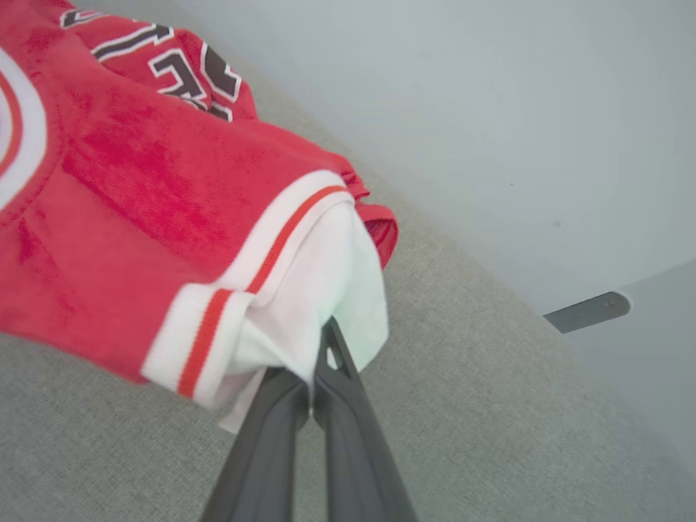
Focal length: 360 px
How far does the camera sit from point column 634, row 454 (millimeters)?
264
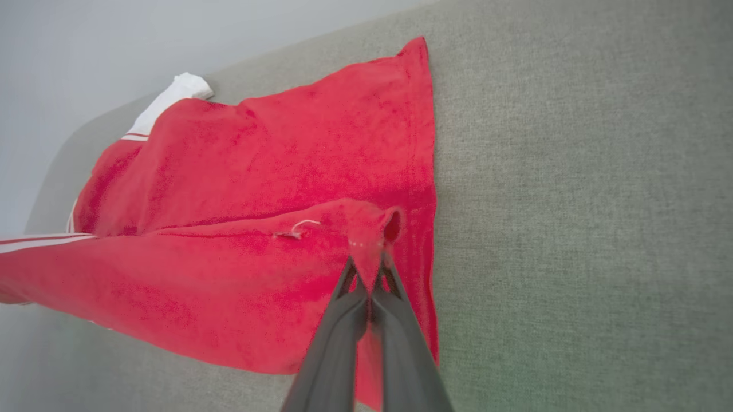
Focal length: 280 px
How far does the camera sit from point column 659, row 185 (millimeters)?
137
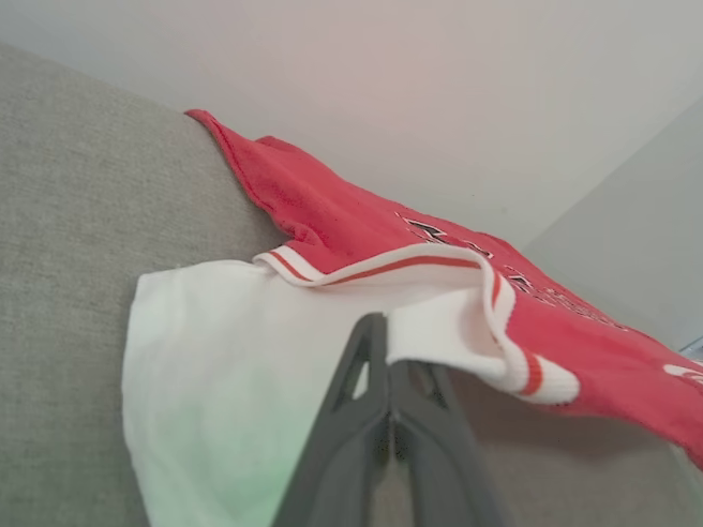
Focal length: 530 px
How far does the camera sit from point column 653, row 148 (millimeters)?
671
